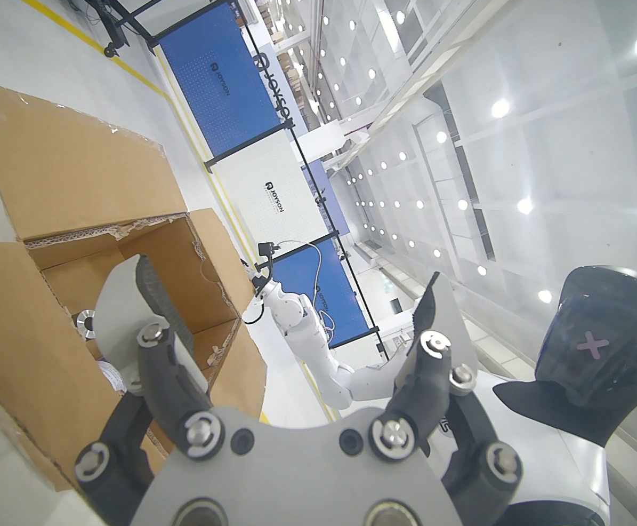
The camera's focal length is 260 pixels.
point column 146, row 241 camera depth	448 mm
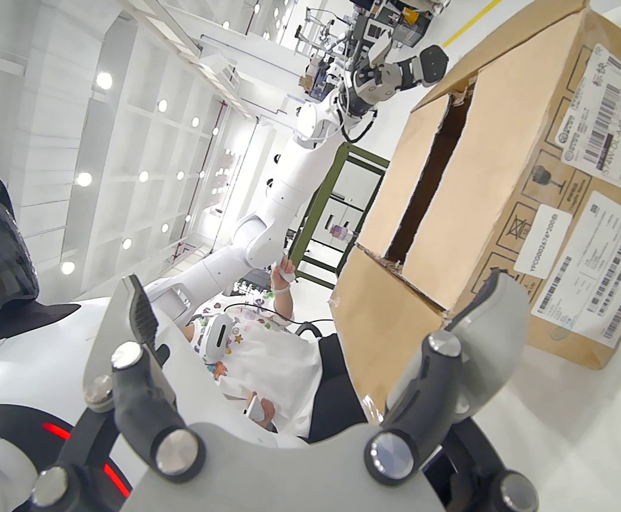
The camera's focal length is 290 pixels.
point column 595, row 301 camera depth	217 mm
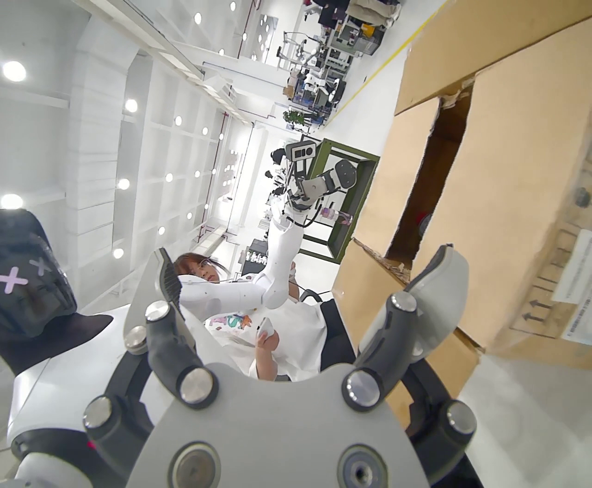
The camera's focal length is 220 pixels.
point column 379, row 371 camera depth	60 mm
